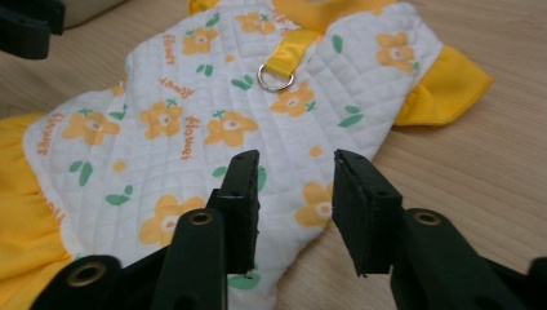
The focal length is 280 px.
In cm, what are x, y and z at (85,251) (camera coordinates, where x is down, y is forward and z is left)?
(4.5, 13.0, 8.7)

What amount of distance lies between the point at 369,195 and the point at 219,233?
0.126 feet

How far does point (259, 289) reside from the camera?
110mm

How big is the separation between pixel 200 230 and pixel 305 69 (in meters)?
0.148

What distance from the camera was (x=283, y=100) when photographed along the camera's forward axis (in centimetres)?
18.1

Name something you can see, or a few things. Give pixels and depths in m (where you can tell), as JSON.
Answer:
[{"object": "metal ring", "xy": [275, 76]}, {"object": "dress", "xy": [213, 97], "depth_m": 0.177}]

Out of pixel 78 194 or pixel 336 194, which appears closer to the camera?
pixel 336 194

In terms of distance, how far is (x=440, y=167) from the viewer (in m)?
0.147

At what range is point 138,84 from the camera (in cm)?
18.9

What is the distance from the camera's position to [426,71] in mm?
168

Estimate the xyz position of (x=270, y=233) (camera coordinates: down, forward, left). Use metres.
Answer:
(0.035, 0.124, 0.001)

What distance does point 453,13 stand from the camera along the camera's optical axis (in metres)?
0.228

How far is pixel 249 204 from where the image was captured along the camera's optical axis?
74 millimetres

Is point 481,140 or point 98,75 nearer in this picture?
point 481,140

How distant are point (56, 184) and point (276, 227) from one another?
123mm

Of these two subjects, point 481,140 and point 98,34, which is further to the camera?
point 98,34

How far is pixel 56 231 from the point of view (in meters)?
0.141

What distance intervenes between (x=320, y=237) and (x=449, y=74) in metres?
0.123
